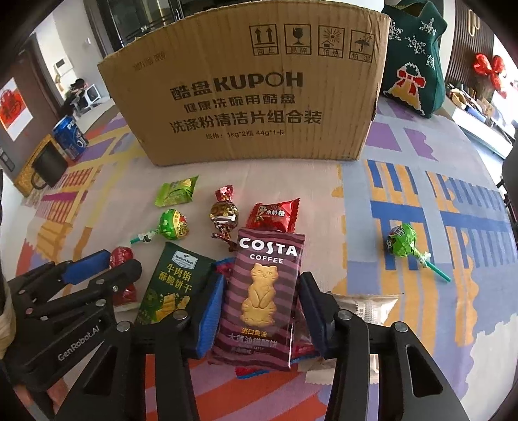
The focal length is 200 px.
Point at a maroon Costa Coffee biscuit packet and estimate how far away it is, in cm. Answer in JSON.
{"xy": [254, 336], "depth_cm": 9.1}
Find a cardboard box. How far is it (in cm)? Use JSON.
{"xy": [272, 78], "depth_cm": 11.3}
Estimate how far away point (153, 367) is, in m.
0.11
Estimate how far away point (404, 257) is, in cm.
12.9
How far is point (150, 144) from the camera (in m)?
0.17
